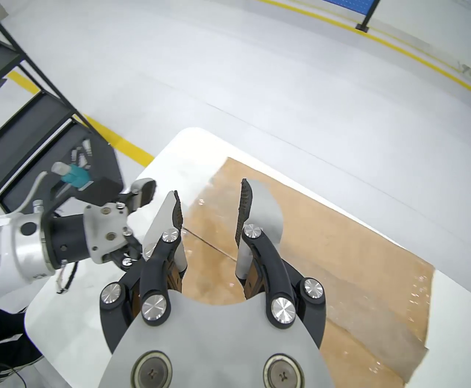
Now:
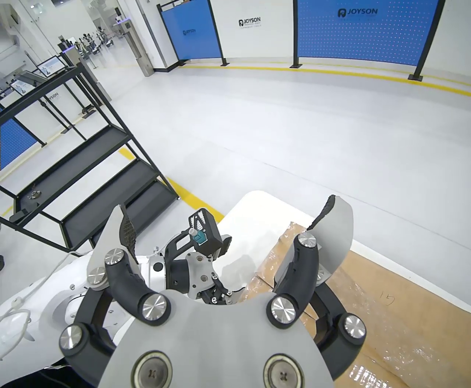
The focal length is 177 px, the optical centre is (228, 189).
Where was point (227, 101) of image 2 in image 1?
[165, 22]
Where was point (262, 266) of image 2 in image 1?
[187, 213]
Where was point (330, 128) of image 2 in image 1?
[281, 71]
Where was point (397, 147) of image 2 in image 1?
[339, 98]
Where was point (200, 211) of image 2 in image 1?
[84, 141]
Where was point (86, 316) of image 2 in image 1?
on the gripper
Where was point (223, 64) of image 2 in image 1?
out of view
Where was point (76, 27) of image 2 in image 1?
out of view
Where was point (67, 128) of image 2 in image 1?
out of view
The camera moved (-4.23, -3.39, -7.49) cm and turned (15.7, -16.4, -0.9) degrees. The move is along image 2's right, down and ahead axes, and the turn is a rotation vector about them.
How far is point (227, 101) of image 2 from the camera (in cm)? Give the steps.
Match in image 1: (165, 22)
Lens distortion: too large to triangulate
Depth ≈ 227.8 cm
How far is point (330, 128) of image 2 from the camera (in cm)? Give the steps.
Match in image 1: (281, 71)
Lens distortion: too large to triangulate
Depth ≈ 154.8 cm
